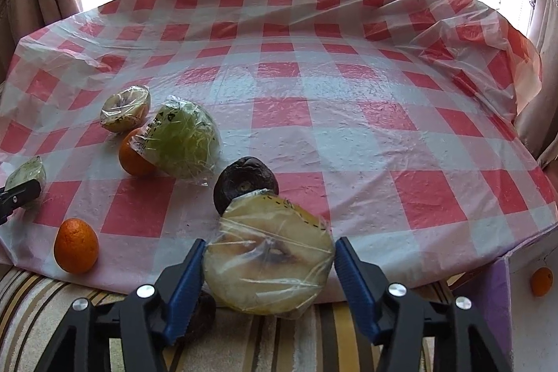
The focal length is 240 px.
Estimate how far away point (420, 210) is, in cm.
15.4
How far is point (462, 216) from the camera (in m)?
0.147
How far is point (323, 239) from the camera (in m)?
0.113
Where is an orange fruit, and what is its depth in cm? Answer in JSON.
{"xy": [130, 160], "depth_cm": 16.5}
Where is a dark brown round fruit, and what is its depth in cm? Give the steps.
Position in the image: (248, 174)
Edge pixels: (213, 193), (272, 171)
Size in the image = sqrt((272 - 213)**2 + (193 - 171)**2) = 63 px
Physical size ~ 4.0 cm
Depth = focal length * physical size / size in the image = 240 * 4.0 / 63 = 15.2 cm
